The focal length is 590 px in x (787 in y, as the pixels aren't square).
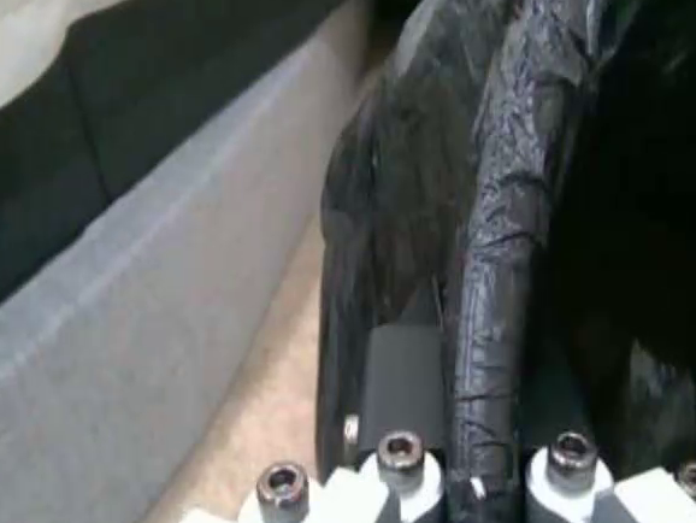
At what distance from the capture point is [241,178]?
0.587 meters

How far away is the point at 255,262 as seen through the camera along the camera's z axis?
2.076ft

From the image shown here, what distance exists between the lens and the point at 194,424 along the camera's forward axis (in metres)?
0.550

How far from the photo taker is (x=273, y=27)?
0.643 meters

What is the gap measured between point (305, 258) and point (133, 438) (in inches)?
12.38

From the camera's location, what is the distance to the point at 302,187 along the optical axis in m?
0.755

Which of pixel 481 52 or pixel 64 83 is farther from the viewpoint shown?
pixel 64 83

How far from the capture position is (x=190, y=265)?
522 millimetres

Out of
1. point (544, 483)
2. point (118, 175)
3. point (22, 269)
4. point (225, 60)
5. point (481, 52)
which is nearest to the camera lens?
point (544, 483)

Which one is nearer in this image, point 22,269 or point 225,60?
point 22,269

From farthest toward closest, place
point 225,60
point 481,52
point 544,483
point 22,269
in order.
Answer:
point 225,60 → point 22,269 → point 481,52 → point 544,483

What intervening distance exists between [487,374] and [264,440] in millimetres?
488

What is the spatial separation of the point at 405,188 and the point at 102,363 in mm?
359

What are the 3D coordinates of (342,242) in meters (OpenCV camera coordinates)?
(-0.001, -0.004, 0.181)

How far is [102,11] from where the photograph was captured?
43.9cm

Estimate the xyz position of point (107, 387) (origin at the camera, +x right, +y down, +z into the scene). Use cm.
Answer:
(-17.7, 7.0, 45.0)

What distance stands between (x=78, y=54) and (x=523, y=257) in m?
0.406

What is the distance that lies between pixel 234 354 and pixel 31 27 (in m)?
0.312

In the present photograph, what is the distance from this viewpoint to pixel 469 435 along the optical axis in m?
0.092

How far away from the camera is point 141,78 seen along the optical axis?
482 millimetres

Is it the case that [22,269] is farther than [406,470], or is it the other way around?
[22,269]

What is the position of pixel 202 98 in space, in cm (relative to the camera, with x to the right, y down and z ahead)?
(-13.0, -11.0, 55.5)

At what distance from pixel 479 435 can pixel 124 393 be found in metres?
0.424
